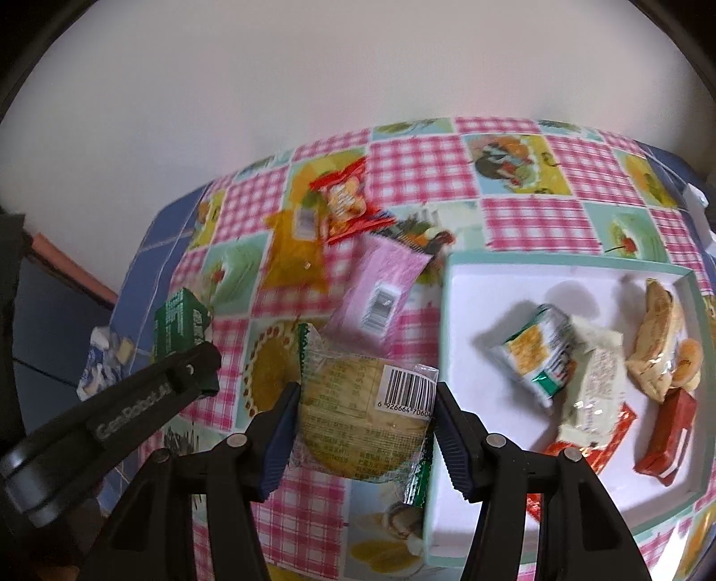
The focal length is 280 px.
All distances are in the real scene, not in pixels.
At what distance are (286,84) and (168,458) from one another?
1.456 ft

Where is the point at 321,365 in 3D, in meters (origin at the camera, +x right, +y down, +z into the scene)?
(-0.015, 0.019, 0.103)

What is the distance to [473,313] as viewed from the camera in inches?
8.25

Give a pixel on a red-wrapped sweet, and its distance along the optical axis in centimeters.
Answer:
(344, 201), 24.5 centimeters

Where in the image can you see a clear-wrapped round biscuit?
(362, 425)

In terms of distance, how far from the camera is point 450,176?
0.896ft

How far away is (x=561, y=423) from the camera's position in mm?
132

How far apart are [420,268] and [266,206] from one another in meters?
0.250

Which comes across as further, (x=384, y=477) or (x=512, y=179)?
(x=512, y=179)

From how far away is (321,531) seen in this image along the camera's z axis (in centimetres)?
17.4

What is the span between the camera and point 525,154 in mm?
255

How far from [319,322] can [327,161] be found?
23.8cm

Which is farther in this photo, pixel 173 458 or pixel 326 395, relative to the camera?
pixel 326 395

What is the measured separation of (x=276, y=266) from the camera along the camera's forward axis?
238 millimetres

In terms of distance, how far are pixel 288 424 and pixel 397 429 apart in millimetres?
39

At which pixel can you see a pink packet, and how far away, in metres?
(380, 286), 0.209 metres

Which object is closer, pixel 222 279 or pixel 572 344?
pixel 572 344

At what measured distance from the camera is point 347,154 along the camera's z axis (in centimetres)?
33.2

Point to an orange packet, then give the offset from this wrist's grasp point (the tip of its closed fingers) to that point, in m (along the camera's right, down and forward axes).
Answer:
(290, 255), offset (-0.065, -0.090, 0.108)

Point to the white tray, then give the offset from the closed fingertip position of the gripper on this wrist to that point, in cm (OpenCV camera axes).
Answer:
(487, 295), offset (10.2, -5.2, 8.2)

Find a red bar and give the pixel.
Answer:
(666,443)

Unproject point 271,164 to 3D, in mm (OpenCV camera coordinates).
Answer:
(-148, -243, 382)

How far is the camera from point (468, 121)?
11.71 inches
